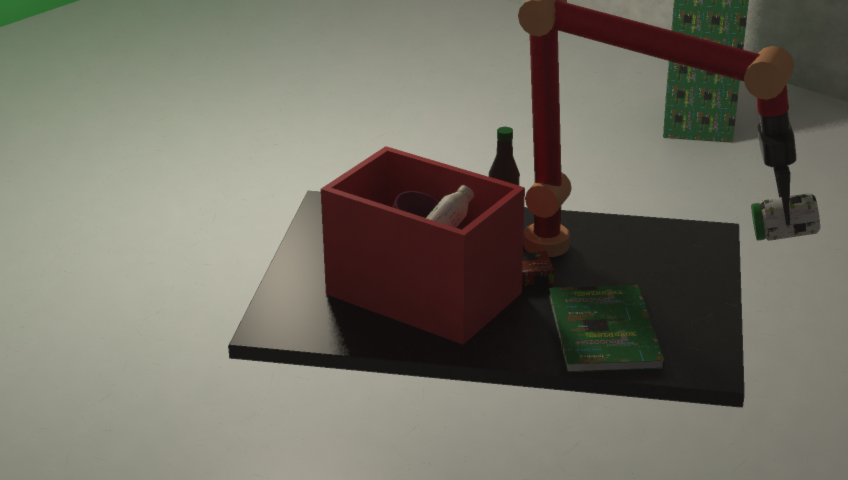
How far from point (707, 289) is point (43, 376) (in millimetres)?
1700

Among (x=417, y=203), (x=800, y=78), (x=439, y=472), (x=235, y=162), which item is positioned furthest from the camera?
(x=800, y=78)

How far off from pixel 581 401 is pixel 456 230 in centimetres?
111.6

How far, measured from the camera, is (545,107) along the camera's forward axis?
2.601 metres

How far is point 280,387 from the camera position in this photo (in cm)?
344.3

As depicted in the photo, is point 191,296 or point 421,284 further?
point 191,296

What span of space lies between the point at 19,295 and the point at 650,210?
70.61 inches

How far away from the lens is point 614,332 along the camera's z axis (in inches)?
97.93

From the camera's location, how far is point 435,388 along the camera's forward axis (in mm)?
3435

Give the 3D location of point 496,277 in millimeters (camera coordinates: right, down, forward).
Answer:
(128, 66, 2525)

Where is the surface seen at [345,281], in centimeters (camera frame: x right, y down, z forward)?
(-14.2, 7.5, 258.9)

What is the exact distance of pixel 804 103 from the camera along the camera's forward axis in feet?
15.772

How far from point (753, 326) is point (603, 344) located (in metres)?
1.312

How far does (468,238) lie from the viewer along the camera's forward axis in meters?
2.394

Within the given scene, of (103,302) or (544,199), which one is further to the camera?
(103,302)

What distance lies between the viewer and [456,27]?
5.416 m

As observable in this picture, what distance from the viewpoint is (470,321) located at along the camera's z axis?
2487 millimetres

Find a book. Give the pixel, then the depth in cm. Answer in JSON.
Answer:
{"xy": [605, 329], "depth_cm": 249.6}
